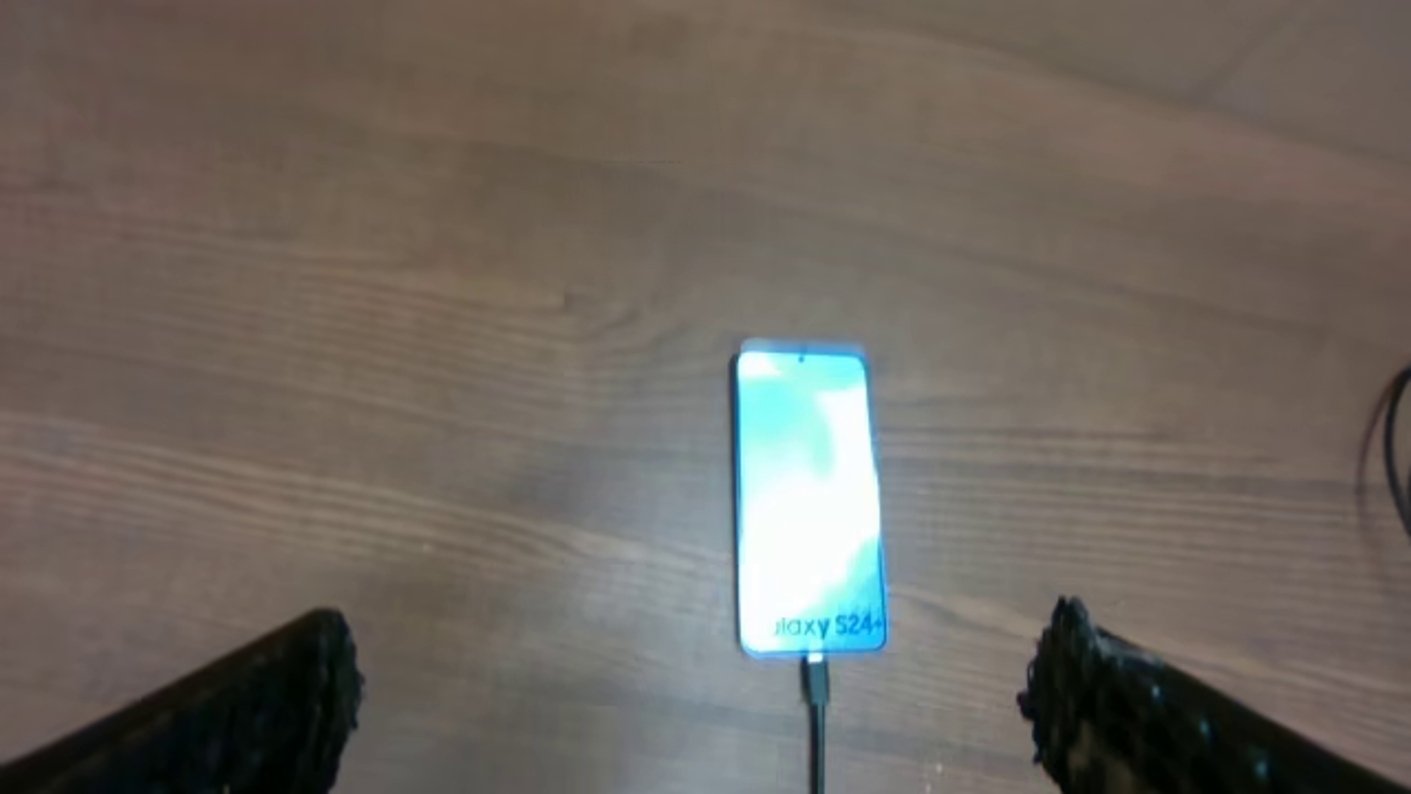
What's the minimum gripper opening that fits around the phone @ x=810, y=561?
It measures about 7.5 cm.
